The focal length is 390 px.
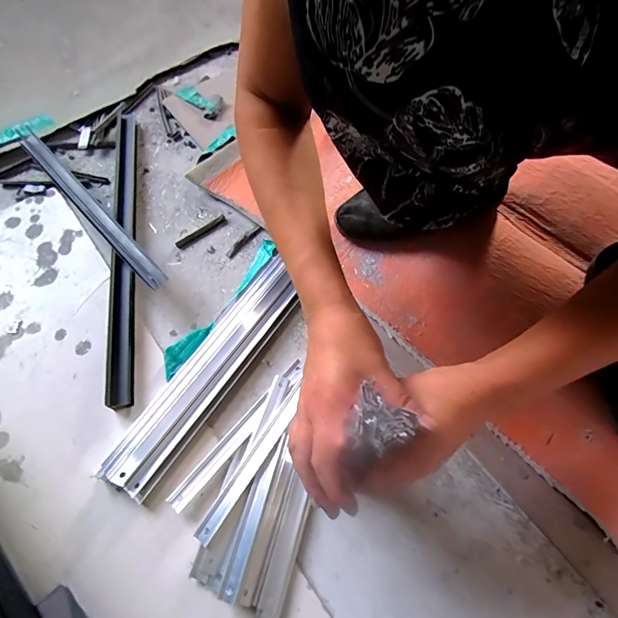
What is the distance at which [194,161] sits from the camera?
2.066 ft

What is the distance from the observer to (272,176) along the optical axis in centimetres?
34.9

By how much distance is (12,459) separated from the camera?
1.400 ft

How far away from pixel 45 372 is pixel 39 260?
0.17 meters

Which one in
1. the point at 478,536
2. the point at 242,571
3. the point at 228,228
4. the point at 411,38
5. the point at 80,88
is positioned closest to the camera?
the point at 411,38

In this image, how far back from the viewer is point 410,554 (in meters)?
0.40

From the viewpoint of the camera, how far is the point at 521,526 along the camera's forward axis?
1.355 ft

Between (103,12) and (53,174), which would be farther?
(103,12)

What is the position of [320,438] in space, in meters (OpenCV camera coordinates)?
(0.008, 0.092, 0.275)

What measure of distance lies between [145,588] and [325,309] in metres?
0.33

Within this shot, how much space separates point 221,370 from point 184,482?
4.92 inches

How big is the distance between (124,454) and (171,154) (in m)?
0.47

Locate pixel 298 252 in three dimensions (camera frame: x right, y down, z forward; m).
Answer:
(-0.009, -0.048, 0.328)

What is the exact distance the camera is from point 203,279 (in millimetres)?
537

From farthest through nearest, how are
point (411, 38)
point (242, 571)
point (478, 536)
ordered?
point (478, 536) → point (242, 571) → point (411, 38)

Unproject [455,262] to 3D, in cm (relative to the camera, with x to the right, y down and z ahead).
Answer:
(20.3, -6.5, 53.4)

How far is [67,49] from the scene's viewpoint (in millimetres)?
774

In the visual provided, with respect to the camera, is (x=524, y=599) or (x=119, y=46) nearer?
(x=524, y=599)

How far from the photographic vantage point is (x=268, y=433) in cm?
42.9

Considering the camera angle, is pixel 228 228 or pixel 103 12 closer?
pixel 228 228

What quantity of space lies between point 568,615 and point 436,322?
0.32 metres

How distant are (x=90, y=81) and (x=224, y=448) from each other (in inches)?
27.48

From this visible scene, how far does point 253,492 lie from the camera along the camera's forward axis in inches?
15.81
